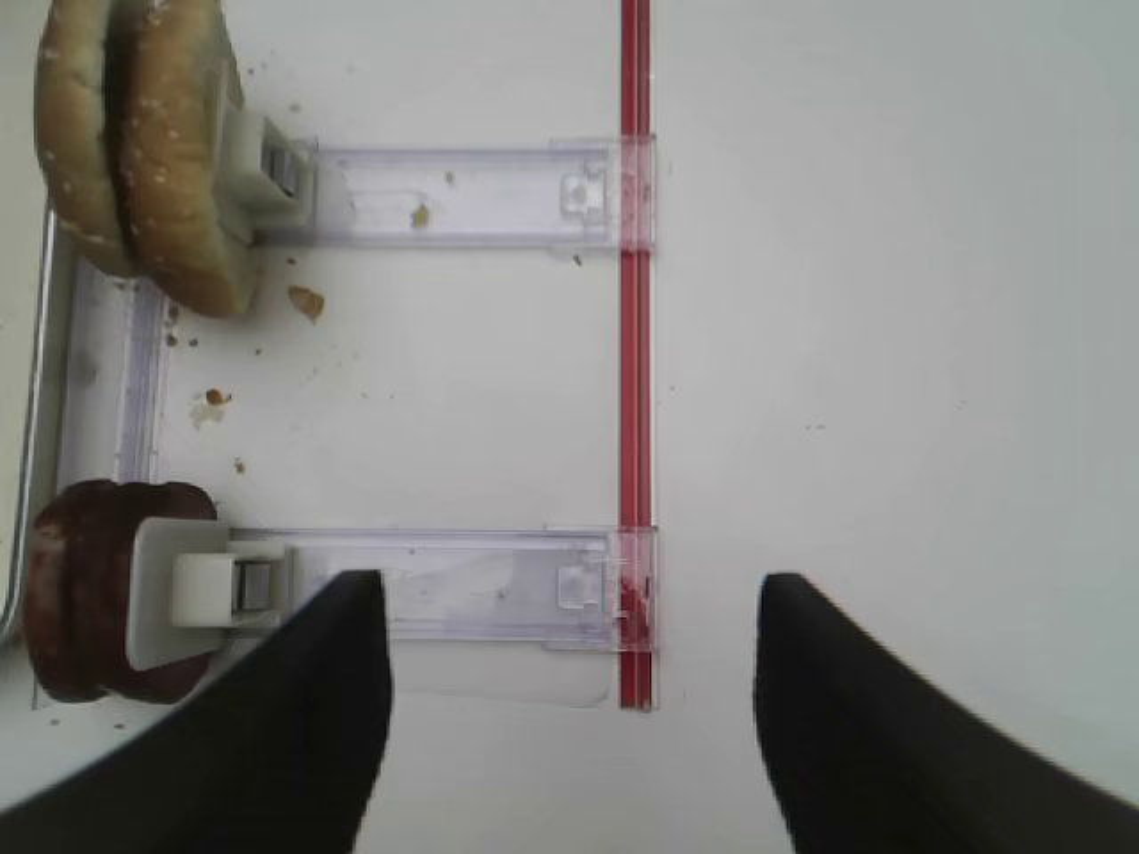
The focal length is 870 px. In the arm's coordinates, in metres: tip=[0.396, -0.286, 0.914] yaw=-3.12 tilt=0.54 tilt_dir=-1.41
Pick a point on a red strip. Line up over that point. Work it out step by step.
Red strip: pixel (634, 401)
Going straight down, the gripper lands at: (609, 582)
Error right in the picture: about 0.008 m
Error up in the picture: about 0.059 m
Picture right, in the arm's axes = (cos(yaw), sin(yaw)) = (cos(-3.12), sin(-3.12)) = (-1.000, -0.022)
Picture up, in the arm's axes = (-sin(yaw), cos(yaw)) = (0.022, -1.000)
Move = error right * picture right + error up * picture up = 0.008 * (-1.000, -0.022) + 0.059 * (0.022, -1.000) = (-0.007, -0.059) m
Goal = tip + move = (0.396, -0.286) + (-0.007, -0.059) = (0.389, -0.345) m
Distance to move = sqrt((-0.007)^2 + (-0.059)^2) = 0.059 m
Already lined up (within 0.02 m)? 0.059 >= 0.02, so no
